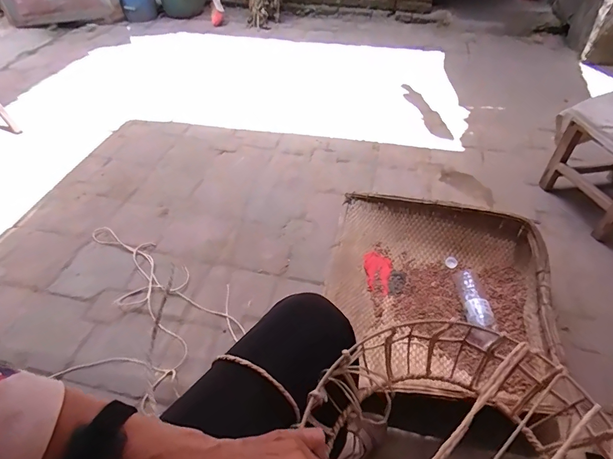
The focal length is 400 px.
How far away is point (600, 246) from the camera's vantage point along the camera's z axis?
1.25 metres

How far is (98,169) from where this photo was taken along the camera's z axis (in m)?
1.50

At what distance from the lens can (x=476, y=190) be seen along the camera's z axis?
4.640 ft

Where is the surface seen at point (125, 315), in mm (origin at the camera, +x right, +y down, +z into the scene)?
(-470, 222, 1029)

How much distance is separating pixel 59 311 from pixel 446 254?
1083mm

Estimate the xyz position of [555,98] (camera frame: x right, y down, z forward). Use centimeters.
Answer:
(128.0, -67.2, 203.7)

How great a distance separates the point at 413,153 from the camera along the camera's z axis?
5.332ft

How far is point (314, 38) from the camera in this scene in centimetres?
249.3

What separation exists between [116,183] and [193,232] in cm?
42.5

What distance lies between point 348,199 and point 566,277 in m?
0.68

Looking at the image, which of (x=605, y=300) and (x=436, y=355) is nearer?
(x=436, y=355)

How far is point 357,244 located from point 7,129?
1.66 m

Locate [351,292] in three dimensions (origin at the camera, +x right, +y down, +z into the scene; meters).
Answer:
(0.119, 0.170, 1.064)

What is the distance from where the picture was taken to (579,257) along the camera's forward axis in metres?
1.21

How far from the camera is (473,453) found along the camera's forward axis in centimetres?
77.0

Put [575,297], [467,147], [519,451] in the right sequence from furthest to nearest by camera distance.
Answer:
1. [467,147]
2. [575,297]
3. [519,451]

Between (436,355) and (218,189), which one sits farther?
(218,189)

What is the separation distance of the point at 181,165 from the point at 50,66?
139.3 centimetres

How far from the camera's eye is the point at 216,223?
1284mm

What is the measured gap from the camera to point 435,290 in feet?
3.59

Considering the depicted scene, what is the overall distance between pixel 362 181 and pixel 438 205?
1.195 ft

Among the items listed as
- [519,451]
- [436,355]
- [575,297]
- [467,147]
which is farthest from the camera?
[467,147]

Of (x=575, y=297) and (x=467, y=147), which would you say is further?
(x=467, y=147)
